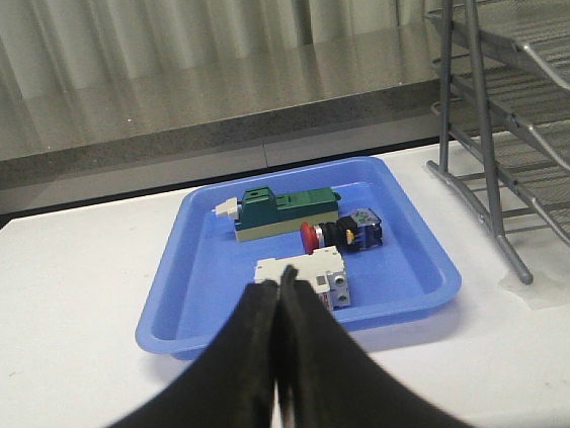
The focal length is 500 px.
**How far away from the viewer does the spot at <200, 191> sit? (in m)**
Roughly 0.645 m

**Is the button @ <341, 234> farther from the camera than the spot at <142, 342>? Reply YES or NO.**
YES

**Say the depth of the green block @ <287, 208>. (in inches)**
Roughly 21.6 in

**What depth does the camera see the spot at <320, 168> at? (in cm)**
Roughly 64.3 cm

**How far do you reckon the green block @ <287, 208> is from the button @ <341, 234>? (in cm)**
Roughly 8.5 cm

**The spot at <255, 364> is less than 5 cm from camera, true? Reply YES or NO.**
NO

